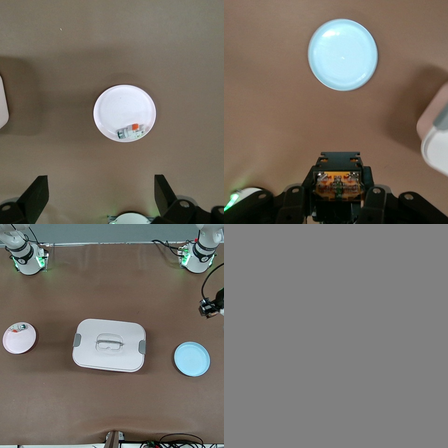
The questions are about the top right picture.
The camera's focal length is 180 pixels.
### Determine whether the blue plate near [342, 54] or the orange switch near [339, 182] is closer to the camera.
the orange switch

### What is the true 3D distance from the blue plate near [342, 54] to the orange switch near [339, 182]?
43.4 centimetres

### Before the grasp: does the blue plate near [342, 54] fit within a 50 centimetres grip aperture?
yes

